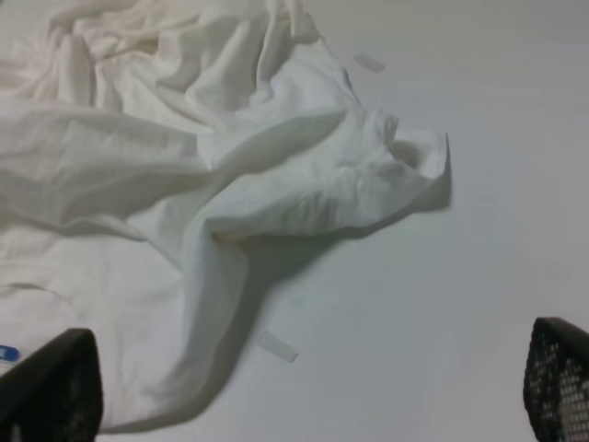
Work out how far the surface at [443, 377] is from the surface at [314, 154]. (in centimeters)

It's about 19.3 cm.

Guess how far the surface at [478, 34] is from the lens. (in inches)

Roughly 22.0 in.

